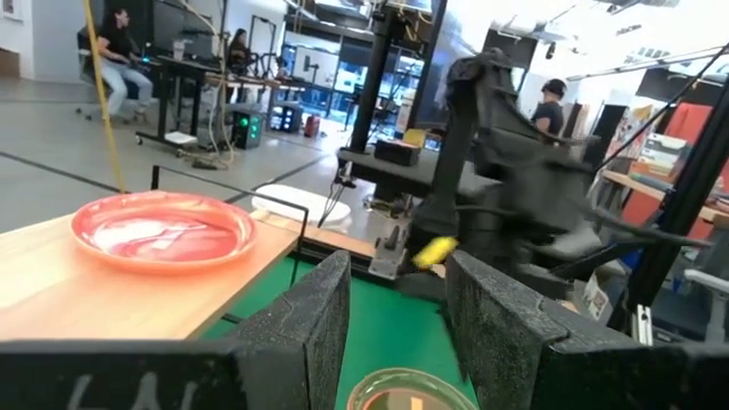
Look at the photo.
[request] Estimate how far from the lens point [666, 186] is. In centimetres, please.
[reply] 226.6
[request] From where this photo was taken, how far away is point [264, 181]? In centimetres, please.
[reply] 334.3
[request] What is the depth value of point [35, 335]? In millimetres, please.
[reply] 209
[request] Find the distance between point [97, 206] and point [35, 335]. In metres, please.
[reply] 0.162
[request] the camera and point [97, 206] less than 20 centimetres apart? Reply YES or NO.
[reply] NO
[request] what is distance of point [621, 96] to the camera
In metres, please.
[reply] 4.570
